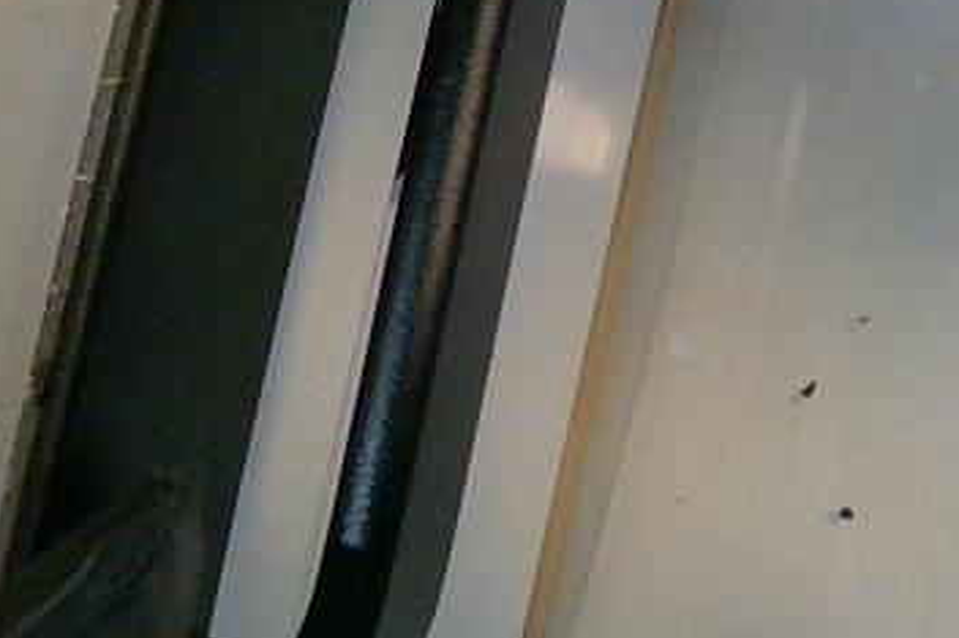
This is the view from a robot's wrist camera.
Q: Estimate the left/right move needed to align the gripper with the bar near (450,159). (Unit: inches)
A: The horizontal offset in the image from the tool tip to the bar near (450,159) is 0.7 in to the left.
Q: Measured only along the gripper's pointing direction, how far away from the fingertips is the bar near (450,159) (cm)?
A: Measured along the approach axis, the fingertips are short of the bar near (450,159) by 0.8 cm.
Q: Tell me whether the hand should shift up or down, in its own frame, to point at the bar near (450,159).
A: In the end effector's frame, pointing straight at the bar near (450,159) requires the gripper to move up.
